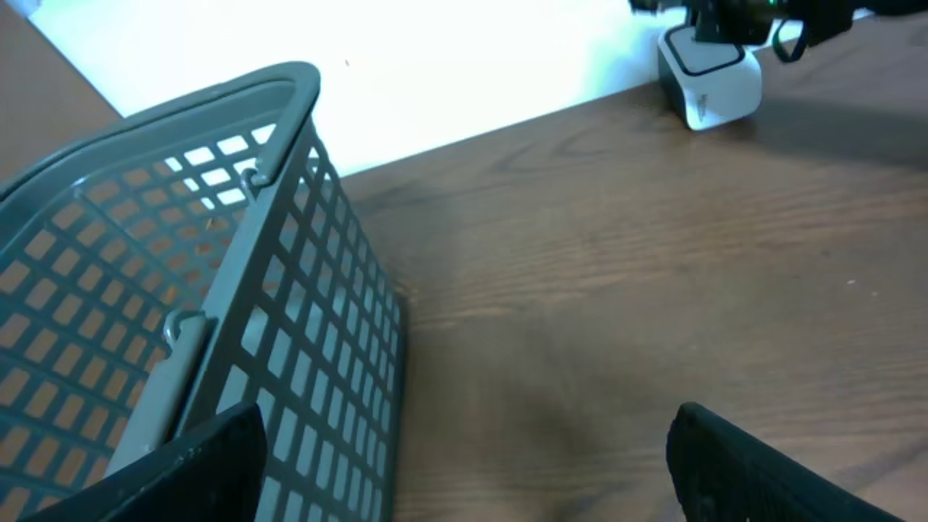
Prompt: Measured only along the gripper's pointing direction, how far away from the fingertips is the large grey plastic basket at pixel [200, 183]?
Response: To be level with the large grey plastic basket at pixel [200, 183], the gripper must still advance 13.4 inches.

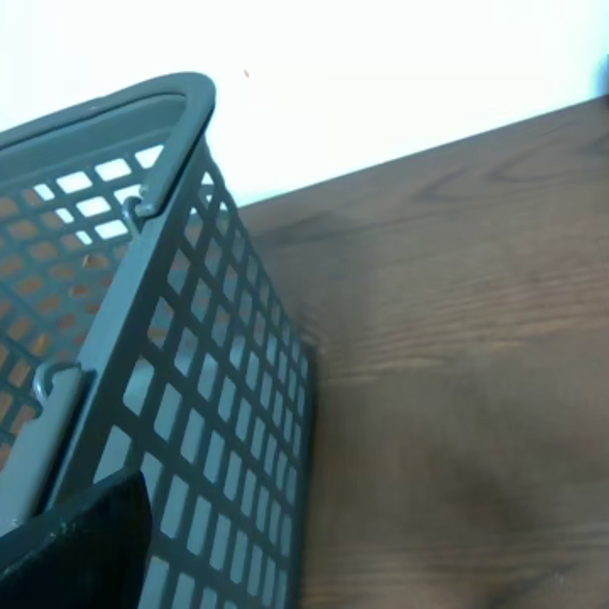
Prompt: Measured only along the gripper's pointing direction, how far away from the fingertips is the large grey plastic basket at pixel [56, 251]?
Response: To be level with the large grey plastic basket at pixel [56, 251], the gripper must still advance 13.7 inches.

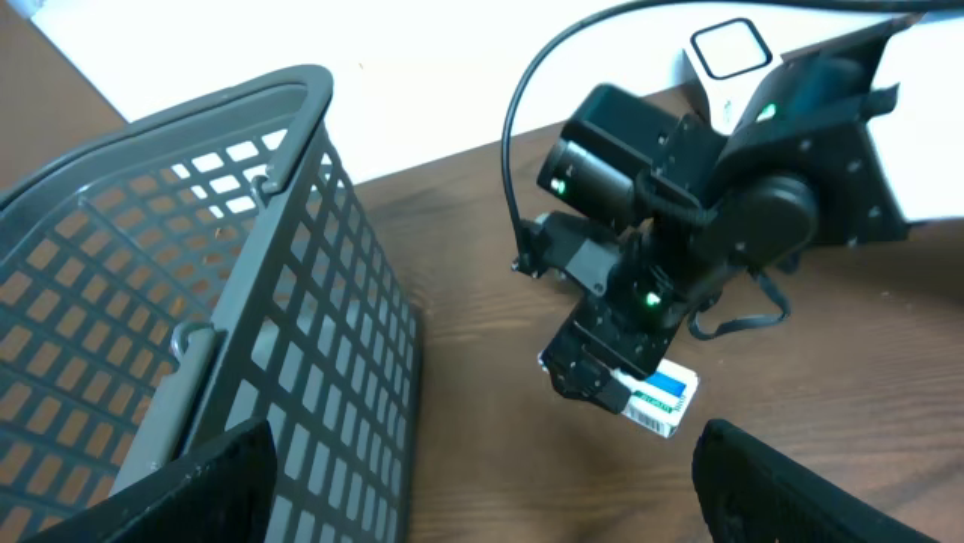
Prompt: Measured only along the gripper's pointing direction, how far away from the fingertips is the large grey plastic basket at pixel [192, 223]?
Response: To be level with the large grey plastic basket at pixel [192, 223], the gripper must still advance 13.7 inches.

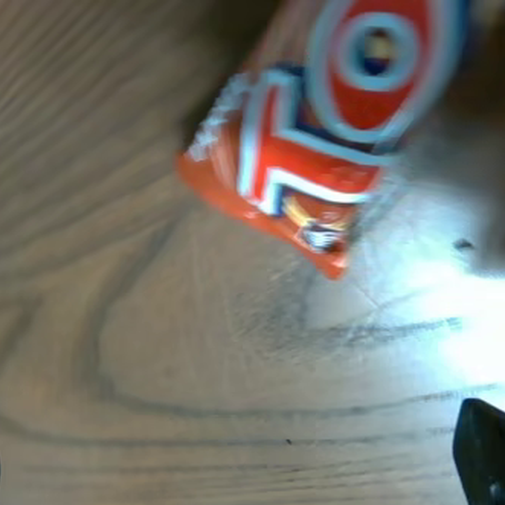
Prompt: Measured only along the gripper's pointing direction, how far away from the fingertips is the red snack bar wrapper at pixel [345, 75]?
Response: To be level with the red snack bar wrapper at pixel [345, 75], the gripper must still advance 1.0 inches.

